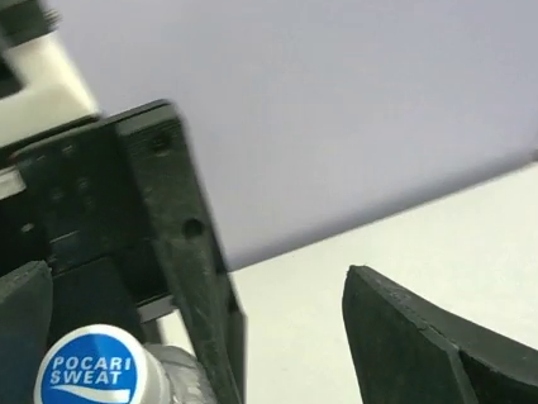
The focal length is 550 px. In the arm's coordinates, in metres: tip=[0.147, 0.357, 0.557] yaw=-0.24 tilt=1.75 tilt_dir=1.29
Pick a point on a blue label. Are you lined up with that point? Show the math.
Blue label: pixel (90, 372)
Going straight down, the gripper lands at: (228, 371)
Offset right in the image ≈ -0.027 m
Offset up in the image ≈ -0.026 m
Image right, in the arm's axes = (cos(yaw), sin(yaw)) = (cos(-0.24), sin(-0.24)) = (0.971, -0.238)
Image up, in the arm's axes = (-sin(yaw), cos(yaw)) = (0.238, 0.971)
Move = offset right · image right + offset up · image up = -0.027 · (0.971, -0.238) + (-0.026) · (0.238, 0.971) = (-0.032, -0.019) m
Goal = tip + move = (0.147, 0.357) + (-0.032, -0.019) = (0.115, 0.338) m
Length of the move = √((-0.032)² + (-0.019)²) = 0.037 m
Lined up (within 0.02 m)? 0.037 ≥ 0.02, so no
